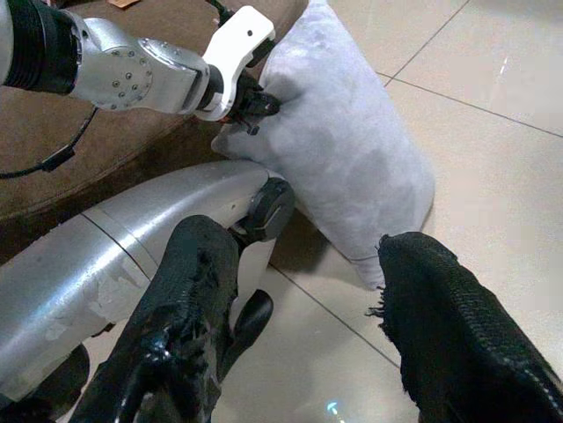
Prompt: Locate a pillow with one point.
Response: (344, 149)

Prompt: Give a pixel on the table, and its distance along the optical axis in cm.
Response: not in frame

